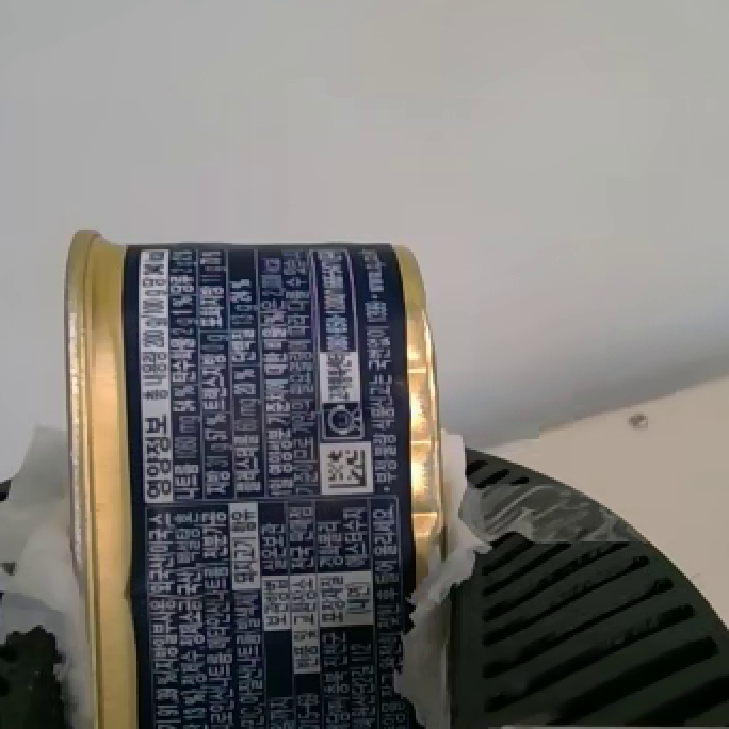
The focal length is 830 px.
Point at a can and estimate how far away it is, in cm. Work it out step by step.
Location: (256, 489)
Edges: (80, 571), (430, 560)
Size in the image = √((430 - 80)² + (571 - 560)²) = 350 px
True size ≈ 4.2 cm
Distance = focal length × true size / size in the image = 830 × 4.2 / 350 = 10.0 cm
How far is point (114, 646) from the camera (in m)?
0.099
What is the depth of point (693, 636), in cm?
8.7
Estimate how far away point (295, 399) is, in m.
0.103
